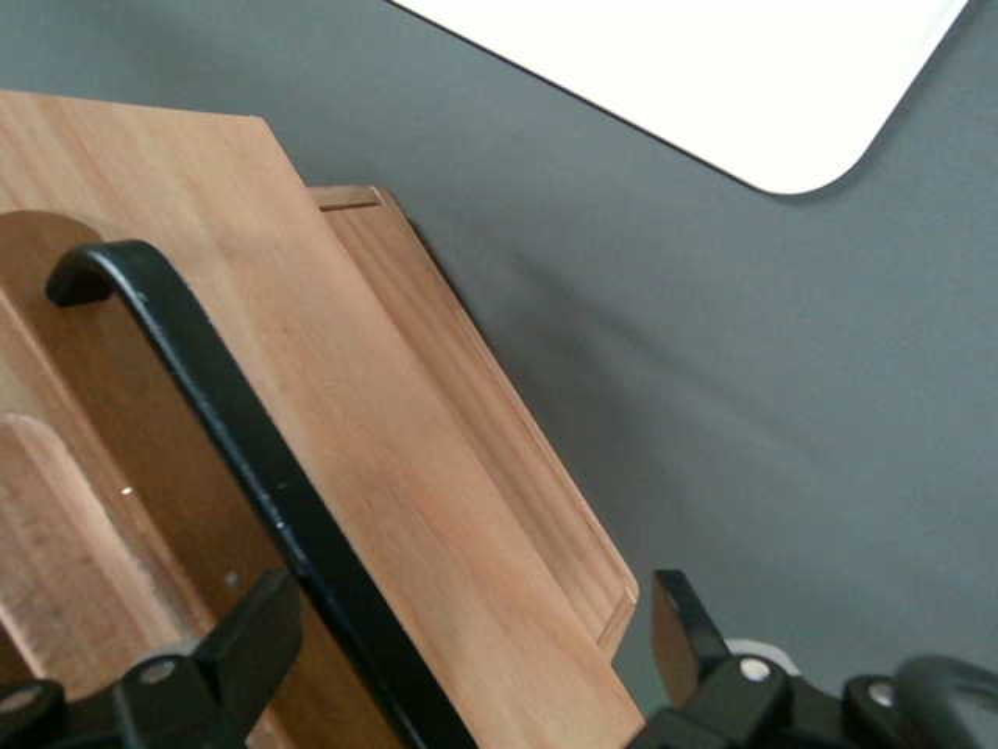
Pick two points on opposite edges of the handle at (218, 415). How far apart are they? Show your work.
Real span ≈ 14.2 cm
Endpoints: (81, 245), (456, 712)
Span in the image = √((456 - 81)² + (712 - 245)²) = 599 px
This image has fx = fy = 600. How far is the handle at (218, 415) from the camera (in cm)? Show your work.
Depth = focal length × real span / span in the image = 600 × 14.2 / 599 = 14.2 cm
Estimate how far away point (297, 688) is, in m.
0.15
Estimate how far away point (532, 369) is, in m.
0.41
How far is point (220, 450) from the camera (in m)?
0.14
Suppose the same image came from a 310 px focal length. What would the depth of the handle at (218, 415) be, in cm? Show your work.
Depth = focal length × real span / span in the image = 310 × 14.2 / 599 = 7.3 cm
